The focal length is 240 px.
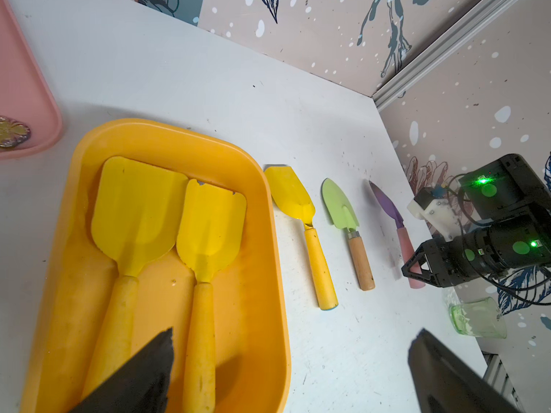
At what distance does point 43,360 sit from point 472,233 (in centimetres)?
42.9

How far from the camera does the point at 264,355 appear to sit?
22.9 cm

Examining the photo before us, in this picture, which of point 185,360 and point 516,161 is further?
point 516,161

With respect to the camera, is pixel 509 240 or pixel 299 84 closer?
pixel 509 240

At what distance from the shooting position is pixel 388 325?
1.293 feet

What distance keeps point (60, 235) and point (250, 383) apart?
0.187 meters

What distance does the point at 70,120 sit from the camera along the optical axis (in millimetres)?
252

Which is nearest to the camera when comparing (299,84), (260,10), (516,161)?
(516,161)

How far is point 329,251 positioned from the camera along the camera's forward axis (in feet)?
1.249

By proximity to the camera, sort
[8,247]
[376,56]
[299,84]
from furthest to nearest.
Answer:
[376,56], [299,84], [8,247]

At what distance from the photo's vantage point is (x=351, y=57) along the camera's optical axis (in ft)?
2.015

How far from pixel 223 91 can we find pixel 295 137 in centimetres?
13.8

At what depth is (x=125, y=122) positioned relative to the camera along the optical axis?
0.212 meters

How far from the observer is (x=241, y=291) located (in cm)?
27.3

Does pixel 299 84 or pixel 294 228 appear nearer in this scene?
pixel 294 228

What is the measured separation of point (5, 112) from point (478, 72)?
2.758 ft

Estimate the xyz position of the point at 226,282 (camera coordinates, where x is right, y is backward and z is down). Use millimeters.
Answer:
(-53, -273, 77)

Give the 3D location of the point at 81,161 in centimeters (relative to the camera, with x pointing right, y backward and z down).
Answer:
(-13.6, -18.4, -3.0)

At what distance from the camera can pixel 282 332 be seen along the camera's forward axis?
21.5 centimetres

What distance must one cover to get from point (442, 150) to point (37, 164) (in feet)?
2.607

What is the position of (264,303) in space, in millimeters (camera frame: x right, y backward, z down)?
(-10, -241, 88)

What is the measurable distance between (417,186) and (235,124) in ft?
1.943

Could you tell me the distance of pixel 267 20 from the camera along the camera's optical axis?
18.35 inches
